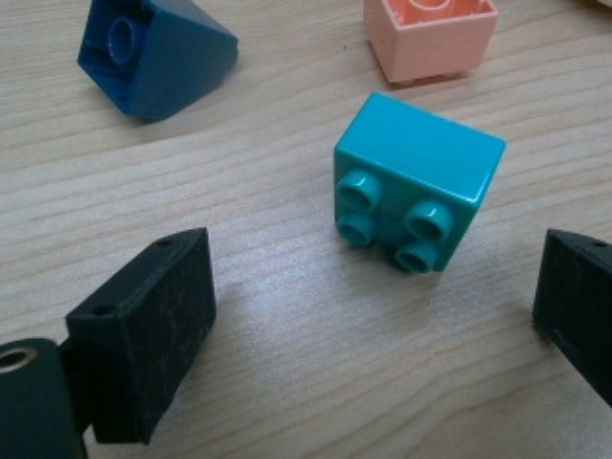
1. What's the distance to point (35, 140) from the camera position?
13.6cm
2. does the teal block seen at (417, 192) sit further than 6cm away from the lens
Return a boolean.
True
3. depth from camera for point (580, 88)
13.3cm
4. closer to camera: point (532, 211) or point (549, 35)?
Point (532, 211)
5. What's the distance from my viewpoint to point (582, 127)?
12.6cm
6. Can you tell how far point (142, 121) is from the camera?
13.7cm
